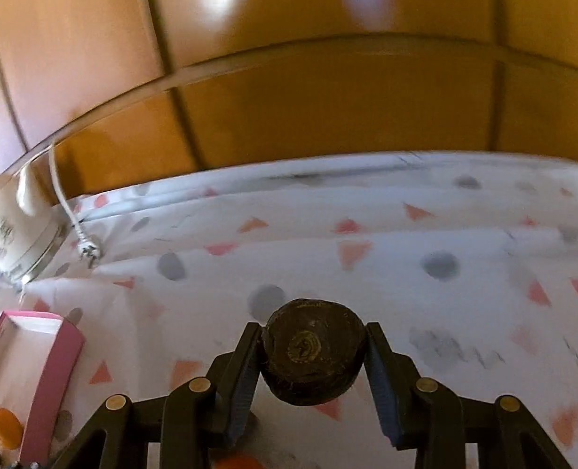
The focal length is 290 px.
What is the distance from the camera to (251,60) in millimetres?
281

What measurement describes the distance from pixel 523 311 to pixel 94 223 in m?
0.533

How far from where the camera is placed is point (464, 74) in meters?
0.246

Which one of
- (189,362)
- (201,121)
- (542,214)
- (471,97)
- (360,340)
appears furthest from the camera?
(201,121)

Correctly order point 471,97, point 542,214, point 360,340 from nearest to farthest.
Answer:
1. point 360,340
2. point 542,214
3. point 471,97

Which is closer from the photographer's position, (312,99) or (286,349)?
(286,349)

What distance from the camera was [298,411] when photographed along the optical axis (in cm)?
15.1

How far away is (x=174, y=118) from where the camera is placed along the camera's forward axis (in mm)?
332

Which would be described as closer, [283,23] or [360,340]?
[360,340]

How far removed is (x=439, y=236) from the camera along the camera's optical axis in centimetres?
20.1

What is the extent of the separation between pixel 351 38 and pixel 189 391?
0.323m

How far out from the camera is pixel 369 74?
0.894ft

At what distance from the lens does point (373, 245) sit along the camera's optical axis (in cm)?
20.9

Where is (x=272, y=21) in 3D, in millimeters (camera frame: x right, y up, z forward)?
(-22, 228, 248)

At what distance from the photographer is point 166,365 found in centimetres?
18.7

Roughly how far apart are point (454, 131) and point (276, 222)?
0.778ft

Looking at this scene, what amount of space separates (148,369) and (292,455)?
0.124m

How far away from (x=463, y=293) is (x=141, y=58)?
16.68 inches

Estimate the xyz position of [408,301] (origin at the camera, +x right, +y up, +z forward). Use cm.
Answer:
(8.6, -4.8, 19.1)

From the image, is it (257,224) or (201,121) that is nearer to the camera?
(257,224)

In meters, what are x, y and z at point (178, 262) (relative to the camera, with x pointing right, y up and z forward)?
(-0.099, -0.024, 0.246)

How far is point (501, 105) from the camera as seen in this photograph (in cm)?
25.3
